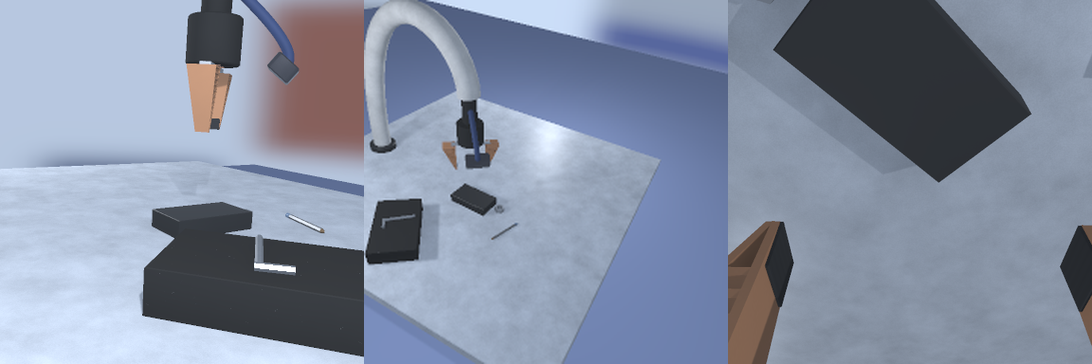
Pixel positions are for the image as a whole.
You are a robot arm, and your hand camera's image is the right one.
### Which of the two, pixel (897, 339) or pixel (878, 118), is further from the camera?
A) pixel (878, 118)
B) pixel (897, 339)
B) pixel (897, 339)

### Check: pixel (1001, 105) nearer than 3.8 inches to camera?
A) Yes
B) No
B) No

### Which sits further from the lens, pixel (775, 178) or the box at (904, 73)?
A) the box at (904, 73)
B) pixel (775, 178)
B) pixel (775, 178)

